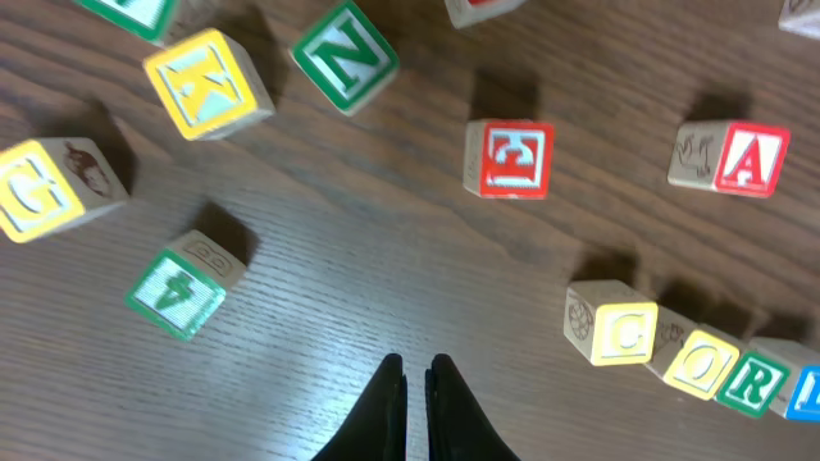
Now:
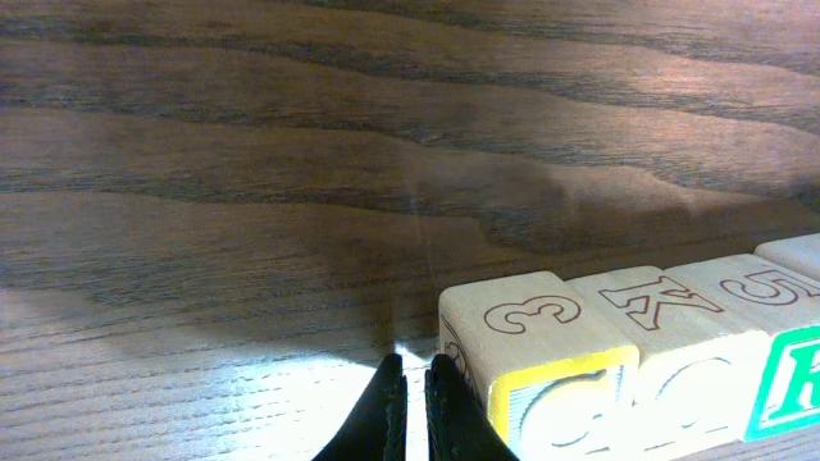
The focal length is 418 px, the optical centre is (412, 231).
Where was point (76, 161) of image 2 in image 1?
[535, 205]
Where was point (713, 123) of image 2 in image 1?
[754, 272]
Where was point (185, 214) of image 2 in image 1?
[555, 234]
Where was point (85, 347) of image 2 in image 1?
[494, 270]
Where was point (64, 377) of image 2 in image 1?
[480, 278]
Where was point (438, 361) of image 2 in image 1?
on the gripper
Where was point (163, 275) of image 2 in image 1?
[535, 253]
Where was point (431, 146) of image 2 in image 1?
[645, 241]
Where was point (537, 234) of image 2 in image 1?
[669, 292]
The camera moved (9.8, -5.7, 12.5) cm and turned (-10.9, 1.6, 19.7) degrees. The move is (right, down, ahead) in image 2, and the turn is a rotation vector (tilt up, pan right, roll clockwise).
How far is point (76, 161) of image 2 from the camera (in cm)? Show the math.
Match in image 1: (535, 205)
Lens distortion: small
Without the rotation = (535, 205) rotated by (10.9, -1.6, -19.7) degrees = (497, 85)
Shift in x = 497 - 76 = 421 px
Pixels from centre = 497 - 412 = 85 px
Depth = (focal length * move right - pixels from centre * move ahead) / shift = (418 * 9.8 - 85 * 12.5) / 421 = (4096.4 - 1062.5) / 421 = 3033.9 / 421 = 7.2 cm
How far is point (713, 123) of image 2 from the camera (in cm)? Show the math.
Match in image 1: (754, 272)
Lens distortion: small
Without the rotation = (754, 272) rotated by (10.9, -1.6, -19.7) degrees = (724, 77)
Shift in y = 77 - 123 = -46 px
Pixels from centre = 77 - 231 = -154 px
Depth = (focal length * move down - pixels from centre * move ahead) / shift = (418 * (-5.7) - (-154) * 12.5) / (-46) = (-2382.6 - (-1925)) / (-46) = -457.6 / (-46) = 9.9 cm
